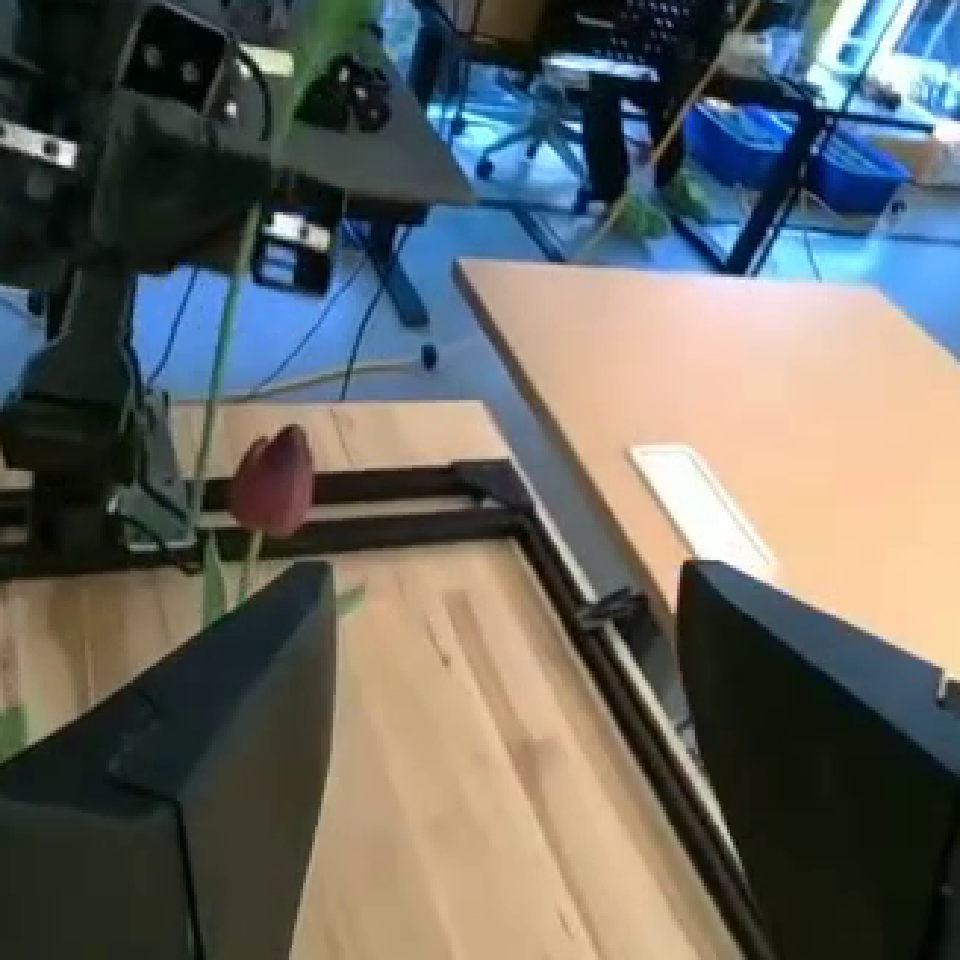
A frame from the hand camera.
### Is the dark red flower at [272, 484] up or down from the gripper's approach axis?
Down

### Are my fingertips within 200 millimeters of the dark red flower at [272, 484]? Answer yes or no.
No

